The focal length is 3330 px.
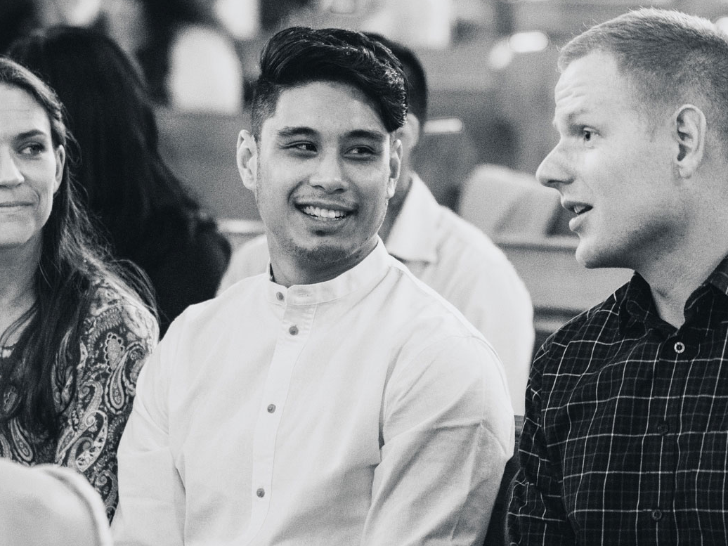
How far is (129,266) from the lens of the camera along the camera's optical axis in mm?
5702

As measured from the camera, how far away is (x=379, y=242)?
463 centimetres

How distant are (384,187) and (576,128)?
53 cm

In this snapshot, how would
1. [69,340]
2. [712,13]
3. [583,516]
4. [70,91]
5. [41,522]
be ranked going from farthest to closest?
[712,13] > [70,91] > [69,340] > [583,516] > [41,522]

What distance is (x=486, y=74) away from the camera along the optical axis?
42.9ft

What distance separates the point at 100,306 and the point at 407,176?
1.14 metres

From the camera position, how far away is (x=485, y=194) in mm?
8035

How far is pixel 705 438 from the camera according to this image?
383 cm

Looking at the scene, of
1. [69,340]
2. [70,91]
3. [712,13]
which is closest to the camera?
[69,340]

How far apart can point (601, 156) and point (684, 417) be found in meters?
0.33

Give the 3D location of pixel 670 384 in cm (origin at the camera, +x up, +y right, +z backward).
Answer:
(-13, 36, -394)

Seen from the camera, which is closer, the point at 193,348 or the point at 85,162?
the point at 193,348

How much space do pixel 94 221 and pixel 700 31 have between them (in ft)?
6.86

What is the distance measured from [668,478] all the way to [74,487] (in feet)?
2.75

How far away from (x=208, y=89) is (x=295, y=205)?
6.24m

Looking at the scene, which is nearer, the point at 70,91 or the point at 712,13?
the point at 70,91

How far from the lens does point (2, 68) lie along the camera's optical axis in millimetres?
5200

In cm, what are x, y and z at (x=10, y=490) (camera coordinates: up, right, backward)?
(-21, -34, -320)

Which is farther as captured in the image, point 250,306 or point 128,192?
point 128,192

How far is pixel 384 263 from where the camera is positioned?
4.57 meters

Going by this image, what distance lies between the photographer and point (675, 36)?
13.2 ft

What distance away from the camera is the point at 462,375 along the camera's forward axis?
4.32 m

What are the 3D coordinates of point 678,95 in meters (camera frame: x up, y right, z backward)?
(0.21, 0.38, -3.98)
